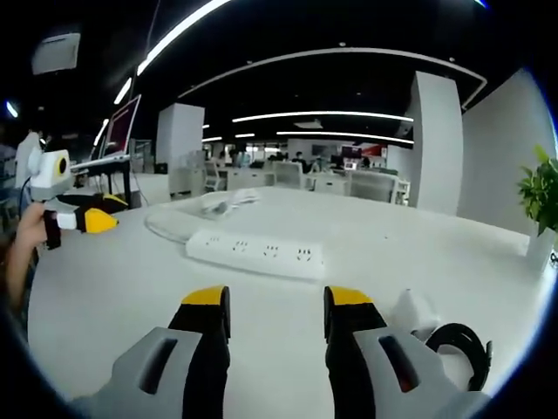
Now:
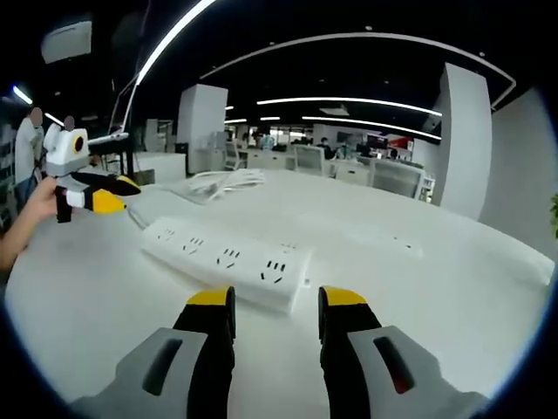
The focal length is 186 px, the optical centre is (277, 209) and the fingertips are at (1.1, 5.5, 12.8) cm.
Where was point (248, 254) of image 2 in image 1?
[283, 247]
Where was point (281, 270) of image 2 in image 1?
[308, 253]
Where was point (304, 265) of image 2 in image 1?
[321, 251]
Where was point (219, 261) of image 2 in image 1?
[265, 254]
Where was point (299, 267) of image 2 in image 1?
[319, 251]
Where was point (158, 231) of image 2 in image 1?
[202, 242]
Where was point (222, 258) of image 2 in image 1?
[267, 252]
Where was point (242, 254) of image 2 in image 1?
[279, 248]
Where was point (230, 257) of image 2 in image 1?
[272, 250]
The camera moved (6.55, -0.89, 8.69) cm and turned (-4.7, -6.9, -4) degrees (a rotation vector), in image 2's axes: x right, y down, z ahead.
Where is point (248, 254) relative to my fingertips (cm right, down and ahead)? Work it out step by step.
Same point in image 1: (283, 247)
Lens distortion: small
Corrected for the turn = (283, 247) rotated by (4.7, 6.9, 4) degrees = (303, 233)
Parallax in x = 303 - 248 = 55 px
Pixels from centre = 303 - 277 = 26 px
Depth = (focal length * move right - pixels from centre * move ahead) / parallax = (186 * 6.55 - 26 * 8.69) / 55 = (1218.3 - 225.94) / 55 = 992.36 / 55 = 18.0 cm
Right of the camera = (x - centre x) * depth / focal length = (248 - 277) * 18.0 / 186 = -2.8 cm
Down from the camera = (y - centre y) * depth / focal length = (254 - 209) * 18.0 / 186 = 4.4 cm
From the fingertips = (right, down, depth) - fingertips = (-2.8, 4.4, 18.0) - (1.1, 5.5, 12.8) = (-3.9, -1.1, 5.2) cm
Would closing now pinch that exact spot? no
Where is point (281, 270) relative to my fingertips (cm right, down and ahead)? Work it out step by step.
Same point in image 1: (308, 253)
Lens distortion: small
Corrected for the turn = (308, 253) rotated by (4.7, 6.9, 4) degrees = (328, 241)
Parallax in x = 328 - 281 = 47 px
Pixels from centre = 328 - 277 = 51 px
Depth = (focal length * move right - pixels from centre * move ahead) / parallax = (186 * 6.55 - 51 * 8.69) / 47 = (1218.3 - 443.19) / 47 = 775.11 / 47 = 16.5 cm
Right of the camera: about 0.3 cm
Down from the camera: about 5.6 cm
From the fingertips = (right, down, depth) - fingertips = (0.3, 5.6, 16.5) - (1.1, 5.5, 12.8) = (-0.8, 0.1, 3.7) cm
Would closing now pinch that exact spot? no
